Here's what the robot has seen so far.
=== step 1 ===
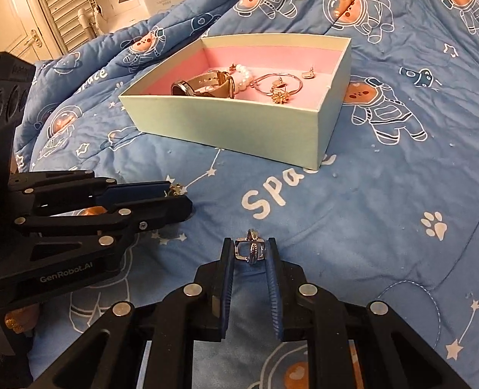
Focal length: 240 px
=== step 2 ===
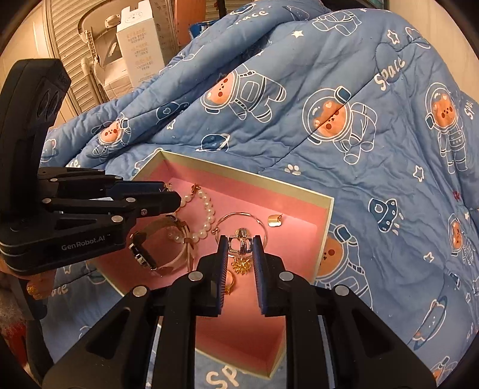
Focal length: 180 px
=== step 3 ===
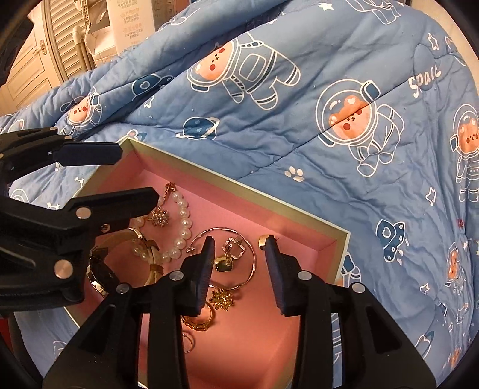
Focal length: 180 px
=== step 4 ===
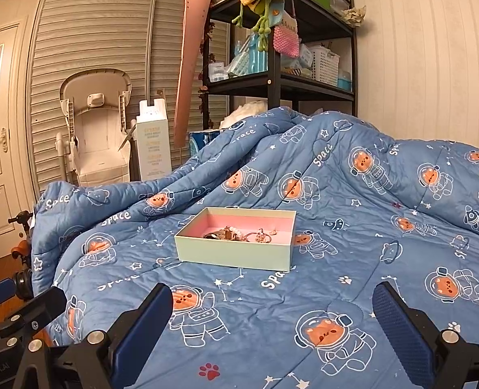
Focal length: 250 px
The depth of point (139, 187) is 59.3 cm.
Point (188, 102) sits 109.1 cm from the camera.
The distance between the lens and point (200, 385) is 18.4 cm.
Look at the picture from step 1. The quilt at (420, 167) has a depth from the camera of 13.3 cm.
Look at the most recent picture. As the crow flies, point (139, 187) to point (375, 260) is 55.0 cm.
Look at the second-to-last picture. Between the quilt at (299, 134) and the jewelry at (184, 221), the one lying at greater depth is the quilt.
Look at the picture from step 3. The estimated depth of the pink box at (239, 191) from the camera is 12.6 cm.
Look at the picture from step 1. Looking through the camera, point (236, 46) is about 25.4 cm away.
